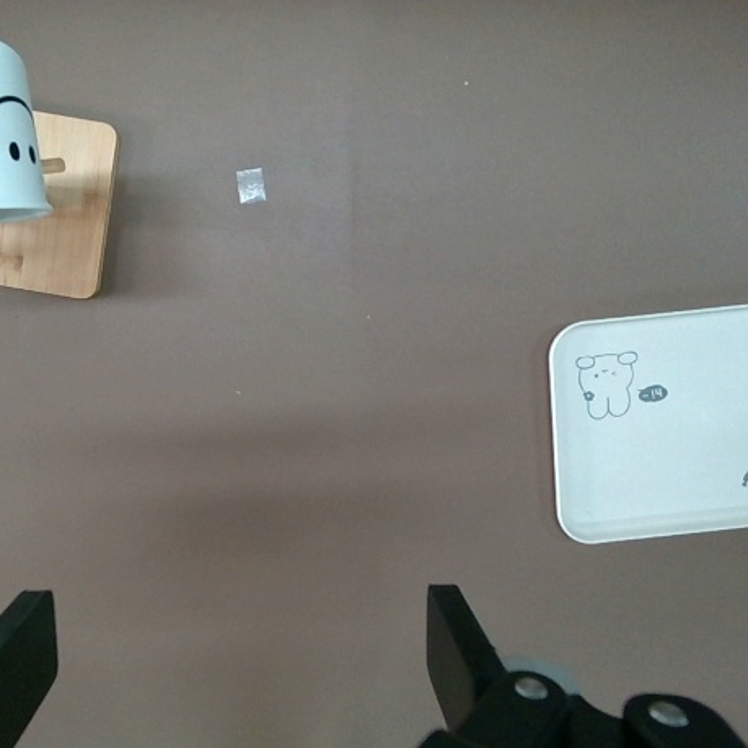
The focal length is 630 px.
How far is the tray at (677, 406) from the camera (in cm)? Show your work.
Actual size ≈ 21.6 cm
Edges: (669, 313), (692, 531)
Size in the image = √((692 − 669)² + (531 − 313)²) = 219 px
Distance from the camera = focal length × actual size / size in the image = 630 × 21.6 / 219 = 62.1 cm
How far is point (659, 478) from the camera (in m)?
0.607
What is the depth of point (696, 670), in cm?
63.1
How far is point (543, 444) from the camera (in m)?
0.606
